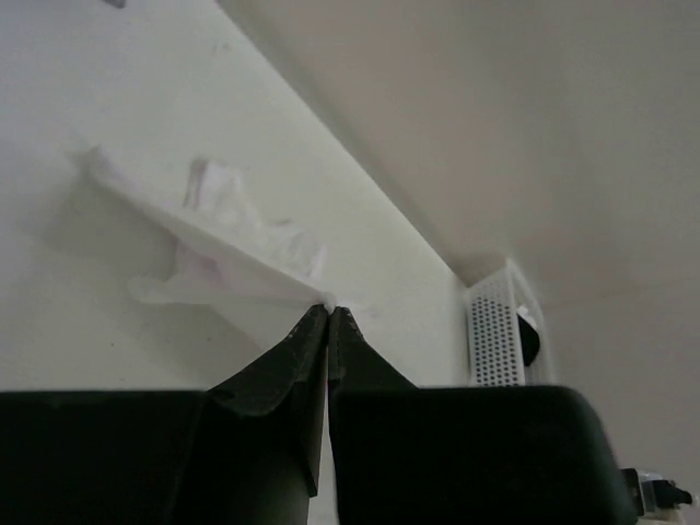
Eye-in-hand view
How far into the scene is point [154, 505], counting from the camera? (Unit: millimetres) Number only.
29
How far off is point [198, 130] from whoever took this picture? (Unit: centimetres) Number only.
40.1
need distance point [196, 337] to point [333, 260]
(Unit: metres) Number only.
0.222
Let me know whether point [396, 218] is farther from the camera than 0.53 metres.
yes
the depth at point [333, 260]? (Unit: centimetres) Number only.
52.5
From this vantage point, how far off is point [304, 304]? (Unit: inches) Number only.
18.1
